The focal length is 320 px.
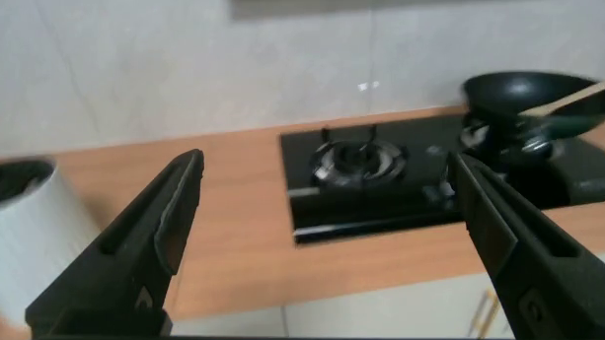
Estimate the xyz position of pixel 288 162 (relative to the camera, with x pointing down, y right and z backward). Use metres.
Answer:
(-0.019, -0.033, -0.768)

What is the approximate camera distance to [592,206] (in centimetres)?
55.9

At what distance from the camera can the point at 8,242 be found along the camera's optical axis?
39.4 cm

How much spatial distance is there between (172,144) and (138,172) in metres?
0.14

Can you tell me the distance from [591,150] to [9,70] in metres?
1.41

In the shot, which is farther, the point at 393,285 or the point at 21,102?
the point at 21,102

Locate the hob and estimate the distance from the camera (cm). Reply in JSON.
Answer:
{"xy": [368, 177], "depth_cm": 70.1}

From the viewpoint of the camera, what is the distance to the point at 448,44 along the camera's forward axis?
3.133ft

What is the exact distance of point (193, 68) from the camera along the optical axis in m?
0.88

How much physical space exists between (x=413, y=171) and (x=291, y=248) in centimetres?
33.3

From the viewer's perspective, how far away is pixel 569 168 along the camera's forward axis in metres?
0.66

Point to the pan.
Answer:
[526, 94]

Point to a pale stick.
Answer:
(581,94)

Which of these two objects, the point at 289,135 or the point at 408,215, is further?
the point at 289,135

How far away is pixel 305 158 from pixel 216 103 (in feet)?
1.16

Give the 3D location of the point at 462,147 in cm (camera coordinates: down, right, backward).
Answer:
(-5.6, 39.0, -78.4)

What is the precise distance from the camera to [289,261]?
530 millimetres

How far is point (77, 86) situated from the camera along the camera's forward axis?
2.819 feet

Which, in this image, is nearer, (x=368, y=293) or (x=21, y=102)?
(x=368, y=293)

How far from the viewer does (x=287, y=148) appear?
32.26 inches
